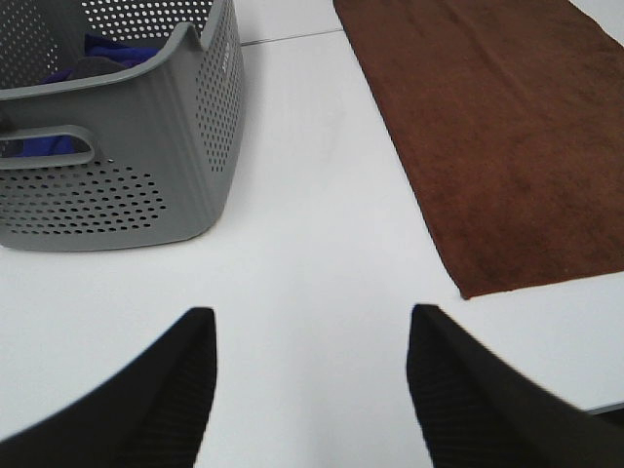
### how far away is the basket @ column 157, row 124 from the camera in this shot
14.0 inches

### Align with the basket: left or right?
left

